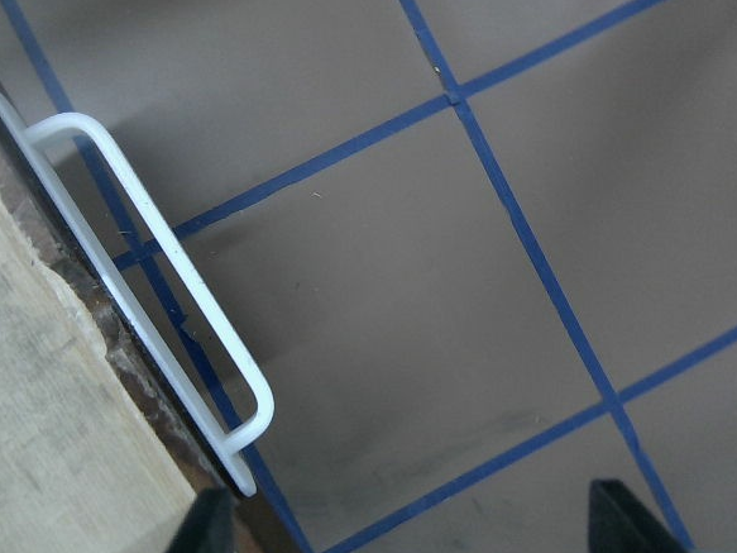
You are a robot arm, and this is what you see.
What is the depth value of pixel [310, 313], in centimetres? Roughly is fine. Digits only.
40
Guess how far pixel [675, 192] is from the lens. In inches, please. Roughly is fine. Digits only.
17
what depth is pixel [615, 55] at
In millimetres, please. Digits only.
415
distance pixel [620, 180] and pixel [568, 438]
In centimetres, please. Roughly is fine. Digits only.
19
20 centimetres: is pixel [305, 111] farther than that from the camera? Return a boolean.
True
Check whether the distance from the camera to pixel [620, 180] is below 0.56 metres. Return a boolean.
True
